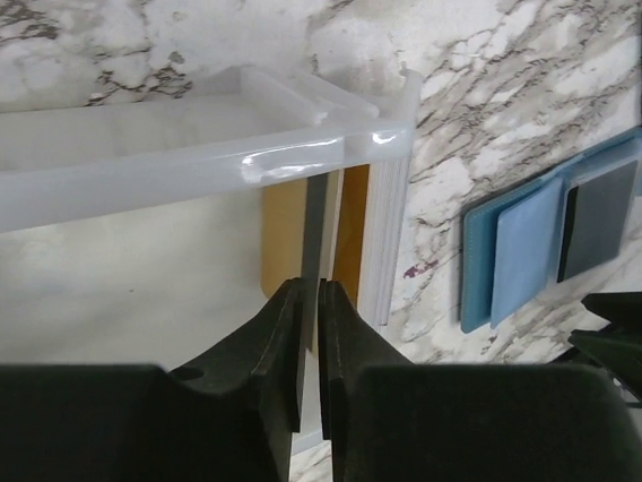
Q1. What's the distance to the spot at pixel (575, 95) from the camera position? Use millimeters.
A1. 249 mm

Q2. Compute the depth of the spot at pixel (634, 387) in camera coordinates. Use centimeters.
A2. 29.2 cm

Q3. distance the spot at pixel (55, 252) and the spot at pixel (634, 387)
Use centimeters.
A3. 34.8 cm

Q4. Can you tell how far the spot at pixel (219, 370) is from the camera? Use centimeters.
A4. 7.6 cm

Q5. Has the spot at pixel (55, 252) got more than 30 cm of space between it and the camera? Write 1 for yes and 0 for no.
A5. 0

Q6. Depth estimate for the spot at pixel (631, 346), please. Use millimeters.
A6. 278 mm

